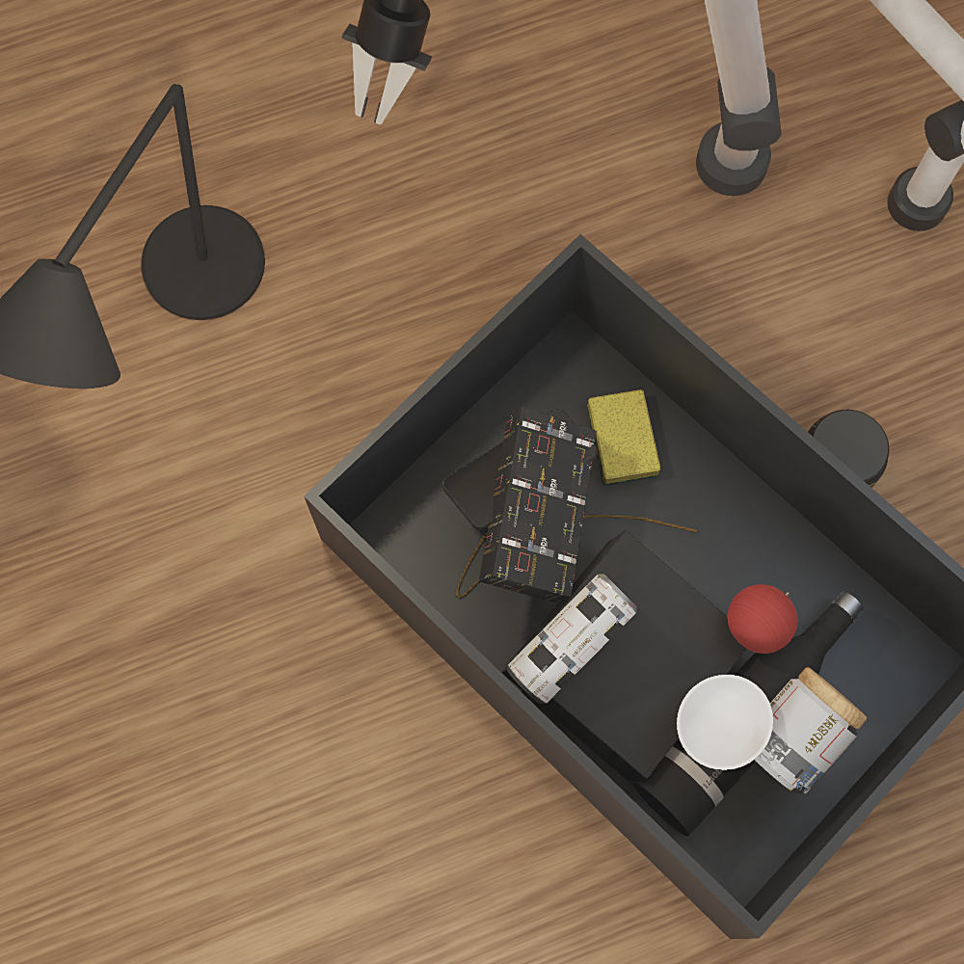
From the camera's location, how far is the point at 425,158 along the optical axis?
179.9 cm

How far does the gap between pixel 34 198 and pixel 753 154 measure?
2.758 ft

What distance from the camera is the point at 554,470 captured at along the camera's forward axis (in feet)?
5.09

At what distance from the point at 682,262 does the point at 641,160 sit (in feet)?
0.46

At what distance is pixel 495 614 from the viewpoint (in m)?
1.64

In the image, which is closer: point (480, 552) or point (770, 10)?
point (480, 552)

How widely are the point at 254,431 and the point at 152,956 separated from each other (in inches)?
22.37

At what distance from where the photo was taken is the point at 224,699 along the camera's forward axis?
5.287 ft

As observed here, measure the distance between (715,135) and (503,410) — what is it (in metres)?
0.41

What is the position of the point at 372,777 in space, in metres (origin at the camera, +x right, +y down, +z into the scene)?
(-0.115, 0.310, 1.587)

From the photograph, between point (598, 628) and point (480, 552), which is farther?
point (480, 552)

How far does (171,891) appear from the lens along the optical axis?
5.098 ft

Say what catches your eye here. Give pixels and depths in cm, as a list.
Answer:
- bowl [725, 722]: 148.4 cm
- box [538, 506]: 153.6 cm

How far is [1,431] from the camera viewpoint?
1.70m

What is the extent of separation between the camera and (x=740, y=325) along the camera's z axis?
5.698 feet

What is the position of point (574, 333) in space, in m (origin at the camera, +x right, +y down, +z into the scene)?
(0.105, -0.170, 1.731)

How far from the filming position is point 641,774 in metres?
1.50

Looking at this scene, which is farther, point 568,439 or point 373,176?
point 373,176
